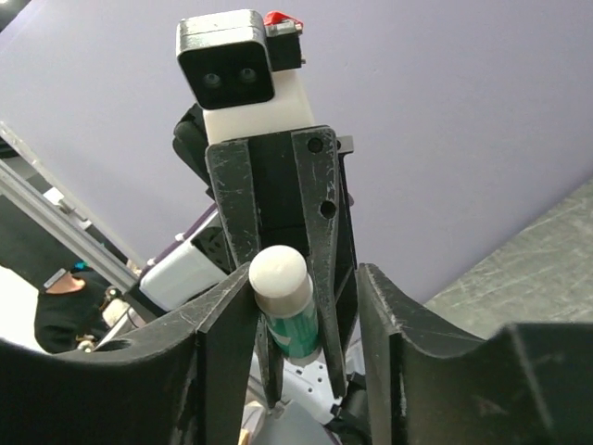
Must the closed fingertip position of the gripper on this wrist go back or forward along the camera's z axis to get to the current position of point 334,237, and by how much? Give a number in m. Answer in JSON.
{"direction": "forward", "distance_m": 0.040}

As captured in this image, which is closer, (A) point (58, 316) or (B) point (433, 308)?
(B) point (433, 308)

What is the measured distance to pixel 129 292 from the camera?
513 mm

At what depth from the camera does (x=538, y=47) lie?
67.1cm

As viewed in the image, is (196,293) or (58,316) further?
(58,316)

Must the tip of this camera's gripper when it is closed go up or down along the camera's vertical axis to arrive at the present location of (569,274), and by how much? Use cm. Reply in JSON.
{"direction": "down", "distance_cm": 6.4}

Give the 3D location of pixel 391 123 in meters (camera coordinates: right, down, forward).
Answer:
(0.173, -0.179, 0.717)

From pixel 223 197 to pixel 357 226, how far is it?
23.65 inches

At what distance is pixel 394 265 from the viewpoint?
2.645ft

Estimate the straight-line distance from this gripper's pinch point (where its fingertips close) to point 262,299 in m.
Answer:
0.032

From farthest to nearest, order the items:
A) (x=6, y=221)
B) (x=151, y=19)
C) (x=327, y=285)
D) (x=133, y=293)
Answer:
1. (x=6, y=221)
2. (x=151, y=19)
3. (x=133, y=293)
4. (x=327, y=285)

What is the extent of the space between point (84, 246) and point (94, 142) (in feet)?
0.643

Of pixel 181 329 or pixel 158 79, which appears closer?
pixel 181 329

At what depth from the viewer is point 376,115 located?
713mm

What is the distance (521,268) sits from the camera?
26.81 inches

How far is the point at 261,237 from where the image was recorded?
20.2 cm

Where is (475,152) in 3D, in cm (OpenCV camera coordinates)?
(33.7, -13.1, 73.1)

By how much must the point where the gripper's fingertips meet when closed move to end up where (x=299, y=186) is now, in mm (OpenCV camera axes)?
(-3, -36, 55)

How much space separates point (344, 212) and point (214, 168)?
7.3 centimetres

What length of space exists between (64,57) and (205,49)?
0.694 meters

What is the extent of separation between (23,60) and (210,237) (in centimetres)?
61.0

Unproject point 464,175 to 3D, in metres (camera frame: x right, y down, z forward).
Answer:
(0.321, -0.089, 0.745)

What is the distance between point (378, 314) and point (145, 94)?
0.765 metres

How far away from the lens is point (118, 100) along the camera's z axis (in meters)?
0.756

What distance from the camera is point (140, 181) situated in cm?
80.4

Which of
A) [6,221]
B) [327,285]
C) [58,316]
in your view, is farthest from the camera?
[58,316]

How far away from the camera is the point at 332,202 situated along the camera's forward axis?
0.195 m
